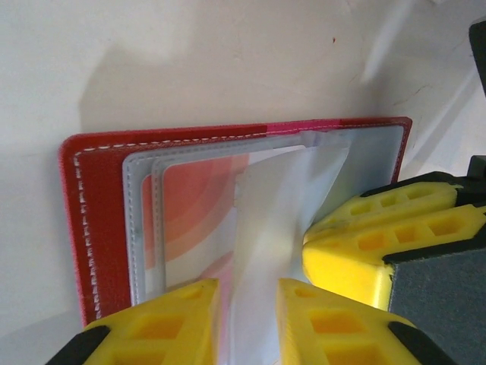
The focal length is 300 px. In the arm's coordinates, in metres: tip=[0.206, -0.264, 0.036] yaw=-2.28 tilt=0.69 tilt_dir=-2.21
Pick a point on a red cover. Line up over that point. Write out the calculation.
Red cover: at (92, 157)
Where the gripper would land: (223, 271)
Gap right in the image ≈ -0.033 m
Gap up in the image ≈ 0.047 m
Image right, in the arm's axes = (cos(yaw), sin(yaw)) = (cos(-2.28), sin(-2.28)) = (-0.651, -0.759)
Image up, in the arm's axes = (-sin(yaw), cos(yaw)) = (0.759, -0.651)
Move = gap right × image right + gap up × image up = -0.033 × (-0.651, -0.759) + 0.047 × (0.759, -0.651) = (0.057, -0.006) m
Goal = tip + move = (0.206, -0.264) + (0.057, -0.006) = (0.263, -0.270) m
Length of the move = √(0.057² + (-0.006)²) = 0.057 m
Lined up before moving (within 0.02 m)? 0.057 ≥ 0.02, so no
